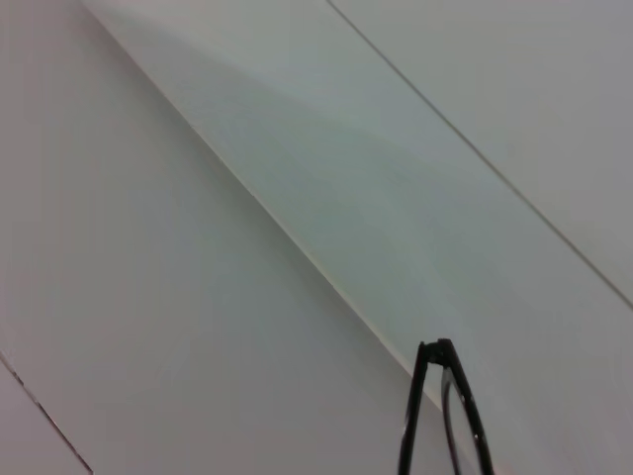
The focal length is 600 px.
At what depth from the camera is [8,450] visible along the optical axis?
2.071ft

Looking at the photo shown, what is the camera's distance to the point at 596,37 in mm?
404

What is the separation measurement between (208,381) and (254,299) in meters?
0.095

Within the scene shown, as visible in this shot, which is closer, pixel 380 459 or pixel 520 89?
pixel 520 89

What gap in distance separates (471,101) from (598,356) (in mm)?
220

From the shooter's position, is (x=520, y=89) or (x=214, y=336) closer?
(x=520, y=89)

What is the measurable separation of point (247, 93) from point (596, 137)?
0.285 meters

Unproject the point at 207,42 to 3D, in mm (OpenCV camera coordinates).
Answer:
(-102, -173, 530)

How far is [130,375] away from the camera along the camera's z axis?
61.5 cm

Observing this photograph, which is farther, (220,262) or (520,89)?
(220,262)

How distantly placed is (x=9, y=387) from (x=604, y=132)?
612 mm

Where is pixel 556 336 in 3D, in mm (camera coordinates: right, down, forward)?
(184, 77, 476)

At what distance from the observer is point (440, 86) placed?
17.84 inches

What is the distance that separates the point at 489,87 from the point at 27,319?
1.669 feet

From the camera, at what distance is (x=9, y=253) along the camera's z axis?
630 mm

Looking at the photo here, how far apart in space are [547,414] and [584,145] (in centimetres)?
21.5

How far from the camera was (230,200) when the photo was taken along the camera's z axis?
59.8 centimetres

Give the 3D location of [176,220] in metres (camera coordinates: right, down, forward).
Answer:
(-0.149, -0.019, 0.608)

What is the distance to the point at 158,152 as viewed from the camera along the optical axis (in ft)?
1.999

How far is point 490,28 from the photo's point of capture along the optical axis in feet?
1.401

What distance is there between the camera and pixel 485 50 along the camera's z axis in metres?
0.432
